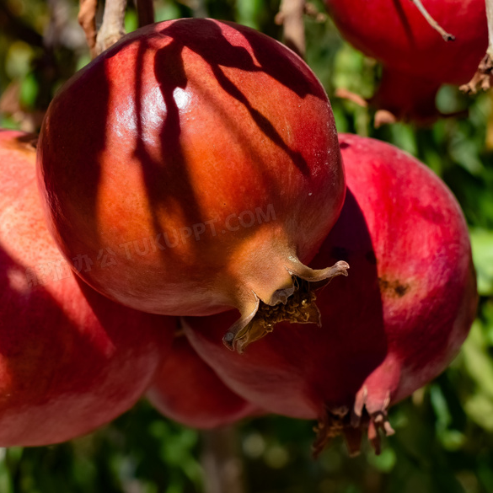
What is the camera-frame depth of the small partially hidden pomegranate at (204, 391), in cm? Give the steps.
Edge pixels: (175, 338), (250, 413)
Actual size across the view ≈ 3.6 cm
Size in pixels = sqrt((250 - 175)^2 + (413 - 338)^2) = 106 px
Focal length ≈ 1520 px
Distance from the camera = focal length * actual size / size in pixels = 1520 * 3.6 / 106 = 51.6 cm
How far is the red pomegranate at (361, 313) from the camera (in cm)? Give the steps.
Edge pixels: (441, 180), (252, 403)
Actual size across the view ≈ 8.2 cm
Size in pixels = sqrt((441 - 252)^2 + (403 - 180)^2) = 292 px
Distance from the camera = focal length * actual size / size in pixels = 1520 * 8.2 / 292 = 42.7 cm
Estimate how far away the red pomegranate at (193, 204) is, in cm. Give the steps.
Edge pixels: (232, 22), (232, 350)
Actual size across the view ≈ 8.2 cm
Size in pixels = 350 - 22 = 328 px
Distance from the camera = focal length * actual size / size in pixels = 1520 * 8.2 / 328 = 38.0 cm
